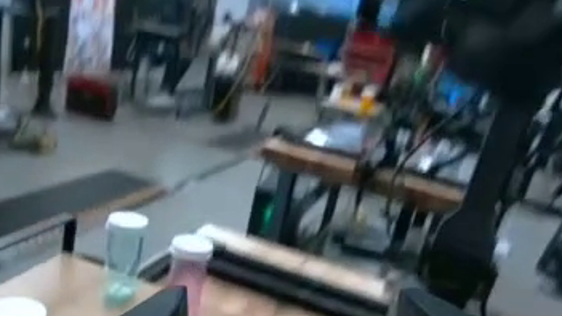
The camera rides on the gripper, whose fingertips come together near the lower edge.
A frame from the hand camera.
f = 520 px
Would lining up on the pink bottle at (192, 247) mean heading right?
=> nope
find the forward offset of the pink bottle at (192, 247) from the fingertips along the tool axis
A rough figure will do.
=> 21 centimetres
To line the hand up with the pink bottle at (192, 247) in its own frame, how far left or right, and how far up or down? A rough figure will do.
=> 5 centimetres to the left; 7 centimetres down
